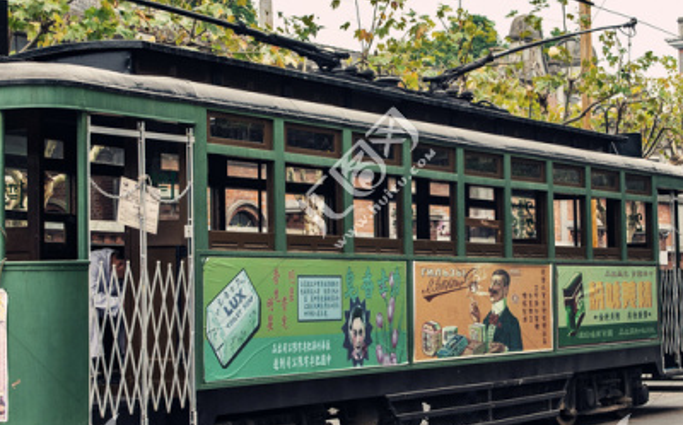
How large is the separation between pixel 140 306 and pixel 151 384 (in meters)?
0.56

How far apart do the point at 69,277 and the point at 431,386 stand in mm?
4624

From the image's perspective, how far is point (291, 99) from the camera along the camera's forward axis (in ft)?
37.2

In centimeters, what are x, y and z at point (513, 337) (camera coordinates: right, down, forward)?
(173, 126, 1407)

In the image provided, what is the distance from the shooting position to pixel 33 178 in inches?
395

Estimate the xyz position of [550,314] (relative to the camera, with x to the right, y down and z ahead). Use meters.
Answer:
(2.21, 1.08, 14.74)

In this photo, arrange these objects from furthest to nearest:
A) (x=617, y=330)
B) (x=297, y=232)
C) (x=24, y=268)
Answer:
(x=617, y=330)
(x=297, y=232)
(x=24, y=268)

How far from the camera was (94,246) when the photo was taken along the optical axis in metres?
9.70

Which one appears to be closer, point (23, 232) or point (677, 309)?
point (23, 232)

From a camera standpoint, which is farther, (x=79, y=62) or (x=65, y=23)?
(x=65, y=23)

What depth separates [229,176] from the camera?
1055 centimetres

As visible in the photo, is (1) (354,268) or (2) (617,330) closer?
(1) (354,268)

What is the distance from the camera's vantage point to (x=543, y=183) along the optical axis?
14556 millimetres

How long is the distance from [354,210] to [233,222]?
5.21 ft

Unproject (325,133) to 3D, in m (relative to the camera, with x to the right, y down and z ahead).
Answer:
(-0.13, -0.65, 11.46)

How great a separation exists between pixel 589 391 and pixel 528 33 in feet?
33.5

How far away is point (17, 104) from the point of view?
9.19 m

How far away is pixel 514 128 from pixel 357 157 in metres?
3.26

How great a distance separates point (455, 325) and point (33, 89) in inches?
211

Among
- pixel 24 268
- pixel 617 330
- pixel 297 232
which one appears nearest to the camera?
pixel 24 268

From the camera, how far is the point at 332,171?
37.9 feet

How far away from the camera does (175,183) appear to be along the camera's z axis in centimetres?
1010

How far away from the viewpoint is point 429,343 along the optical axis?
12.8 metres
